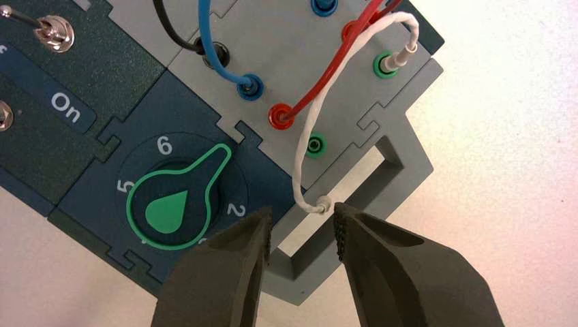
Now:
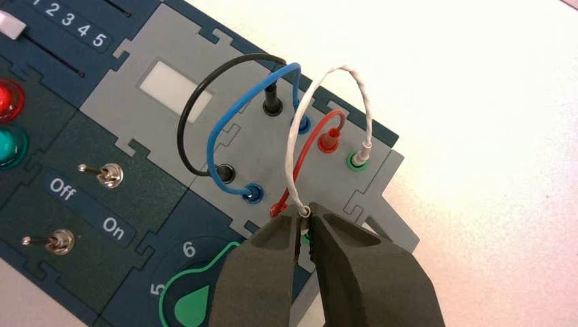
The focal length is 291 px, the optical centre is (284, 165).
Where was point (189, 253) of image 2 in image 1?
[165, 150]
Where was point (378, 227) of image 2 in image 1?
[393, 151]
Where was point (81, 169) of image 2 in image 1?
[5, 13]
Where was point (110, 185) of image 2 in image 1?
[57, 48]
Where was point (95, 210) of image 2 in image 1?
[38, 79]
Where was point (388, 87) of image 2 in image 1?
out of view
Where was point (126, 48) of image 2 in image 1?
out of view
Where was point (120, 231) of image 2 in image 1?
[75, 112]
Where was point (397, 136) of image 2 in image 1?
[442, 41]
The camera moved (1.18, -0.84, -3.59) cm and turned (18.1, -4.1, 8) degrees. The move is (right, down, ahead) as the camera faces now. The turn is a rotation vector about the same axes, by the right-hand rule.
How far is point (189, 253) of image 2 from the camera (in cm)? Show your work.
Same point in image 1: (165, 150)
Lens distortion: small
Without the rotation = (165, 150) rotated by (-18.1, 4.1, -8) degrees = (190, 259)
Shift in y = 259 - 253 = 6 px, too small to triangulate
Estimated depth ≈ 18.9 cm
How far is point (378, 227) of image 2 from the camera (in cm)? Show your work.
Same point in image 1: (393, 151)
Lens distortion: small
Without the rotation = (393, 151) rotated by (-18.1, 4.1, -8) degrees = (424, 228)
Shift in x = 424 - 378 = 46 px
Pixels from centre = 424 - 284 = 140 px
Depth = (focal length * move right - pixels from centre * move ahead) / shift = (291 * 1.18 - 140 * (-3.59)) / 46 = (343.38 - (-502.6)) / 46 = 845.98 / 46 = 18.4 cm
